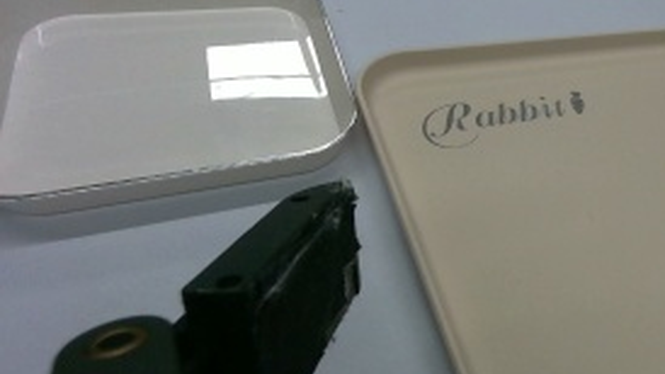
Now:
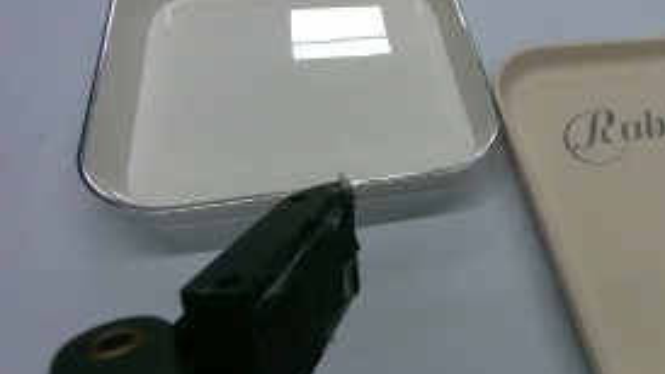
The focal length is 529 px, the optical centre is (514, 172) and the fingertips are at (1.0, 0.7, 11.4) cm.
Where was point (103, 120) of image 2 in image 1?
out of view
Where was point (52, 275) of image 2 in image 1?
out of view
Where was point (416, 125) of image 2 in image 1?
[284, 121]
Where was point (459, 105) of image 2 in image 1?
[326, 103]
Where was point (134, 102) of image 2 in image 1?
[1, 111]
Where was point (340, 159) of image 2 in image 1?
[210, 151]
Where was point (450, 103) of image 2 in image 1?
[317, 102]
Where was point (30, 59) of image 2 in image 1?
out of view
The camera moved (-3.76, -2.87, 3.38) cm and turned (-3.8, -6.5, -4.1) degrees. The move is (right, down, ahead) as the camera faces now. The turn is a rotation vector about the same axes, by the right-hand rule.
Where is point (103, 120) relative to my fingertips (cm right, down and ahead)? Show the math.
Same point in image 1: out of view, so can't triangulate
Depth ≈ 20.2 cm
Right of the camera ≈ -15.9 cm
Down from the camera ≈ -2.0 cm
From the fingertips = (right, down, depth) - fingertips = (-15.9, -2.0, 20.2) - (1.0, 0.7, 11.4) = (-16.9, -2.7, 8.8) cm
Is that point where the fingertips would close? no
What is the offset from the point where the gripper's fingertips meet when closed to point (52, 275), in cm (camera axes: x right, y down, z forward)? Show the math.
Same point in image 1: out of view, so can't triangulate
Depth ≈ 17.2 cm
Right of the camera ≈ -15.2 cm
Down from the camera ≈ 3.4 cm
From the fingertips = (right, down, depth) - fingertips = (-15.2, 3.4, 17.2) - (1.0, 0.7, 11.4) = (-16.2, 2.7, 5.8) cm
Is that point where the fingertips would close? no
